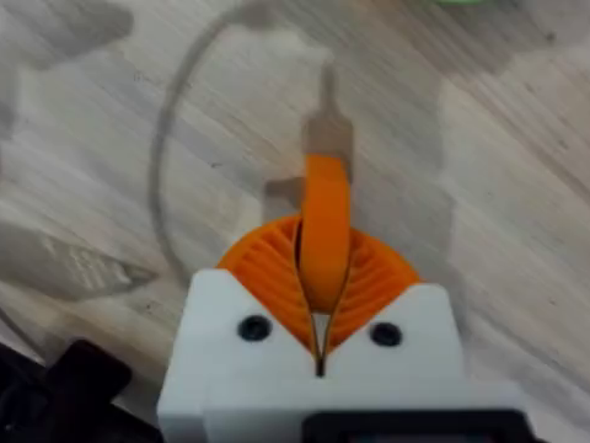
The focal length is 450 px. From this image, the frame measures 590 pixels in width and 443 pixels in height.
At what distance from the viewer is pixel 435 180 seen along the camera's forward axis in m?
0.24

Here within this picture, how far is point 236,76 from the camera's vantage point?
0.23 m

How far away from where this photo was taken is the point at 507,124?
0.23m

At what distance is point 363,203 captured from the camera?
253 millimetres

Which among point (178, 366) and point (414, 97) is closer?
point (178, 366)

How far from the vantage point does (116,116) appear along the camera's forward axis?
24.1 centimetres

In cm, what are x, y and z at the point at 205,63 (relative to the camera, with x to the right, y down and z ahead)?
(-4.5, -8.0, 22.6)

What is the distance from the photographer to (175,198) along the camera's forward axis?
0.850 ft

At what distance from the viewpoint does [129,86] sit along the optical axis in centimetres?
23.4

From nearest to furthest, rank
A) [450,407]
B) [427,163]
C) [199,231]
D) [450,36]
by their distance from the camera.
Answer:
[450,407], [450,36], [427,163], [199,231]

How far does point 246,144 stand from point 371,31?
86mm

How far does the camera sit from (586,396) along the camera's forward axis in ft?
0.99

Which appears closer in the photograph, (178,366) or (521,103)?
(178,366)

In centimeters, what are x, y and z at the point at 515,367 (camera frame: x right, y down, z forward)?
(14.7, 9.7, 29.7)

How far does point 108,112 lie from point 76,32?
0.133 feet

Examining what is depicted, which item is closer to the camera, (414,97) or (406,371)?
(406,371)

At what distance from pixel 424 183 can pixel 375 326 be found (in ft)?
0.41

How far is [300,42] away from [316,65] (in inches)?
0.53

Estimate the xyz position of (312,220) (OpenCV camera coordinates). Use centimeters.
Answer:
(0.7, 0.0, 17.9)

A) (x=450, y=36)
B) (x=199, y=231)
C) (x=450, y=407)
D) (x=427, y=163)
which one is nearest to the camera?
(x=450, y=407)

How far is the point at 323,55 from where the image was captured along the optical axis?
8.70 inches

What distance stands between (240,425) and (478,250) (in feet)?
0.66

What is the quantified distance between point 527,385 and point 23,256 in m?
0.34
